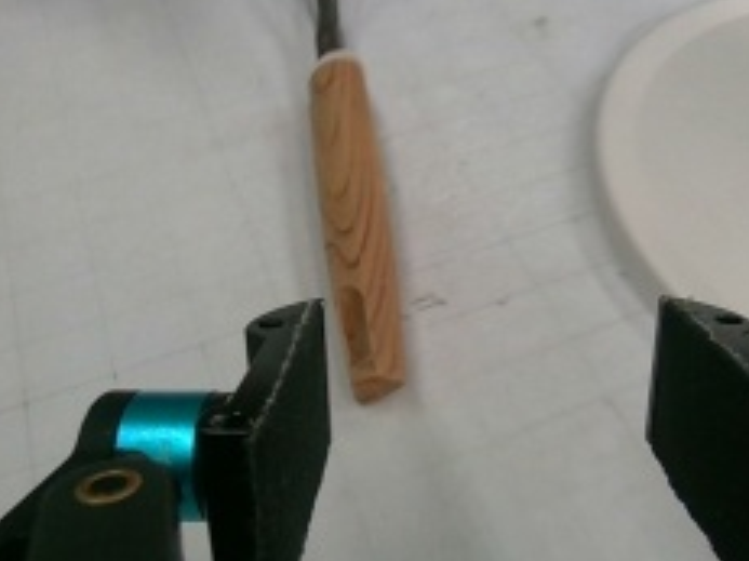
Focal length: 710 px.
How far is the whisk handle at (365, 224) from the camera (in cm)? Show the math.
Actual size ≈ 1.7 cm
Endpoints: (326, 230), (387, 222)
Apparent size = sqrt((387 - 326)^2 + (230 - 222)^2) = 62 px
Distance = focal length * actual size / apparent size = 710 * 1.7 / 62 = 19.5 cm
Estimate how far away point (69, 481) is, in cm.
7.1
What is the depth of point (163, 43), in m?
0.281
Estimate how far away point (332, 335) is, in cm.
19.7
